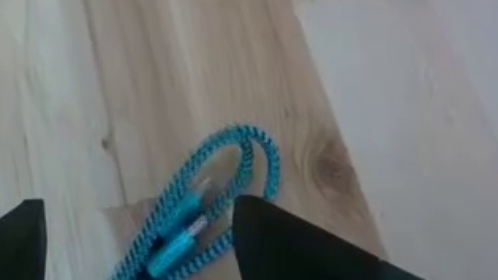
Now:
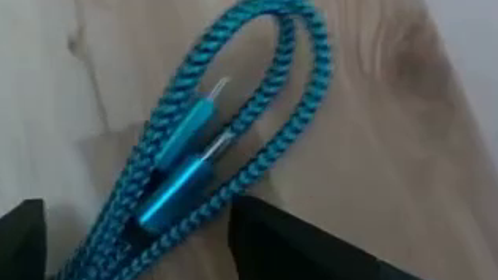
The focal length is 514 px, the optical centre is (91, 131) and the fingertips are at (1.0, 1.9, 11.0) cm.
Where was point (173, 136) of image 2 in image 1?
[173, 214]
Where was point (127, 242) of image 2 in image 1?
out of view
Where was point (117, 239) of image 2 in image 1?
out of view
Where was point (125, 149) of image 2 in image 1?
[138, 217]
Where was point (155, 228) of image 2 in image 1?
[158, 275]
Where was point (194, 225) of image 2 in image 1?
[185, 277]
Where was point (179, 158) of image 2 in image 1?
[173, 231]
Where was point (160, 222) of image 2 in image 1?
[161, 272]
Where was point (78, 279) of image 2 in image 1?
out of view
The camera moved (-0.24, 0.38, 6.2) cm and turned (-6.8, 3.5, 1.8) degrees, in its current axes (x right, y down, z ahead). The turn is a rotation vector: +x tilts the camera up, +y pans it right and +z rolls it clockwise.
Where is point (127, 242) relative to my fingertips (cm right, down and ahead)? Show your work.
Match in image 1: out of view, so can't triangulate
Depth by eye ≈ 10.8 cm
Right of the camera = (x - centre x) × depth / focal length = (127 - 91) × 10.8 / 514 = 0.8 cm
Down from the camera = (y - centre y) × depth / focal length = (242 - 131) × 10.8 / 514 = 2.3 cm
From the fingertips = (right, down, depth) - fingertips = (0.8, 2.3, 10.8) - (1.0, 1.9, 11.0) = (-0.2, 0.4, -0.2) cm
Would closing now pinch that exact spot? yes
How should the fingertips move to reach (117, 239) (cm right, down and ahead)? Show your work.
Match in image 1: out of view, so can't triangulate
Depth by eye ≈ 10.7 cm
Right of the camera = (x - centre x) × depth / focal length = (117 - 91) × 10.7 / 514 = 0.5 cm
Down from the camera = (y - centre y) × depth / focal length = (239 - 131) × 10.7 / 514 = 2.2 cm
From the fingertips = (right, down, depth) - fingertips = (0.5, 2.2, 10.7) - (1.0, 1.9, 11.0) = (-0.5, 0.3, -0.3) cm
Would closing now pinch that exact spot? yes
